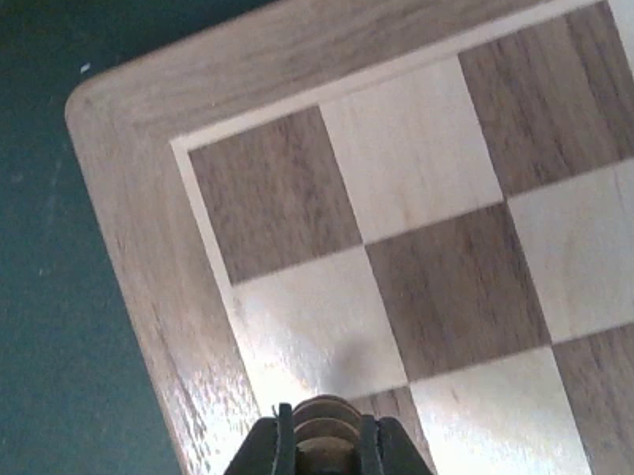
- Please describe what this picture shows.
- The picture shows the corner of a wooden game board resting on a dark green surface, with part of a gripper visible at the bottom edge.
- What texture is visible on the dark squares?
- The dark squares display a streaked wood grain.
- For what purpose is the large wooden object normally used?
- Playing chess or checkers
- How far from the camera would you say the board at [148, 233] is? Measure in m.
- approximately 0.136 metres
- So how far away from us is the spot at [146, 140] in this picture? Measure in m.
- approximately 0.134 metres
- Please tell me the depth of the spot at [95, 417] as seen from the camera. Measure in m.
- approximately 0.167 metres
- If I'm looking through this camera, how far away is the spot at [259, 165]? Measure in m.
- approximately 0.131 metres
